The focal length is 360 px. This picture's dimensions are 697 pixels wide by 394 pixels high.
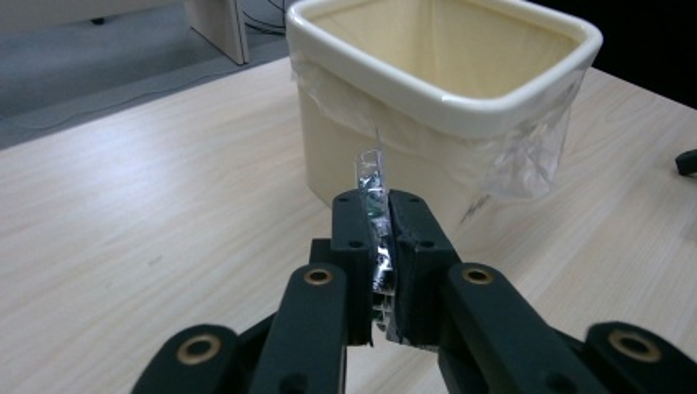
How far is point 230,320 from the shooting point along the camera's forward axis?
23.9cm

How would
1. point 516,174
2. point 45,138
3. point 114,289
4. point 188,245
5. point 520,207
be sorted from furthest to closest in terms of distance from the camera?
point 45,138 → point 520,207 → point 188,245 → point 114,289 → point 516,174

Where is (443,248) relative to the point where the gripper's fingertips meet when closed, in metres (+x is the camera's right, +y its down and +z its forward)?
(0.011, 0.004, -0.035)

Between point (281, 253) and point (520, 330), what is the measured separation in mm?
234

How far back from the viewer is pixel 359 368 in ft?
0.736

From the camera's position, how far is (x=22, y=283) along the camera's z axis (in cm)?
24.6

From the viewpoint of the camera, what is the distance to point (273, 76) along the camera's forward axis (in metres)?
0.450

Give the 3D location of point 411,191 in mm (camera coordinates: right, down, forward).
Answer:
(38, -4, 217)

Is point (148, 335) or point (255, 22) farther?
point (255, 22)

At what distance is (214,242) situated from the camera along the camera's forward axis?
0.917 ft

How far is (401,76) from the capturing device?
0.172 metres

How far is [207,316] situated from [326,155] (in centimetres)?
13.9

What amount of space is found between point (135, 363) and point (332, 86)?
0.207 metres

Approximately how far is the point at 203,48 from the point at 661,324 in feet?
6.843

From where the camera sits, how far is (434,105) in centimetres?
16.4

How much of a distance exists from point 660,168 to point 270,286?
417 mm

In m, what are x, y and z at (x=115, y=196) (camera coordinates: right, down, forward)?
(-0.199, -0.001, 0.303)

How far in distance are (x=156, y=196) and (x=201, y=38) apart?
1.961 metres

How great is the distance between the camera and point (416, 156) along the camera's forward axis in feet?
0.635

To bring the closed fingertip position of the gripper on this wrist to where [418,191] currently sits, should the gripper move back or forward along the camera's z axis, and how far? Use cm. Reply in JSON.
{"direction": "forward", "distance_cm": 10.0}

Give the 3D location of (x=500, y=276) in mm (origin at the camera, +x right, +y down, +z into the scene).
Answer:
(31, 16, 73)

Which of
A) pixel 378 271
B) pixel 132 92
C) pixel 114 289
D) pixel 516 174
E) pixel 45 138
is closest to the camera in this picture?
pixel 378 271

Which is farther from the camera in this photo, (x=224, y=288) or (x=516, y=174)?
(x=224, y=288)

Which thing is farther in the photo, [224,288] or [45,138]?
[45,138]

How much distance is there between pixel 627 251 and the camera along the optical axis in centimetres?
30.0

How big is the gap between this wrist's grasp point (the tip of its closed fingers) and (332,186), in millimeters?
173

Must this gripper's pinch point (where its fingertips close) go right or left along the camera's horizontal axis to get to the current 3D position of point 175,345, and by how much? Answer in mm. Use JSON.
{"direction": "left", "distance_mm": 38}
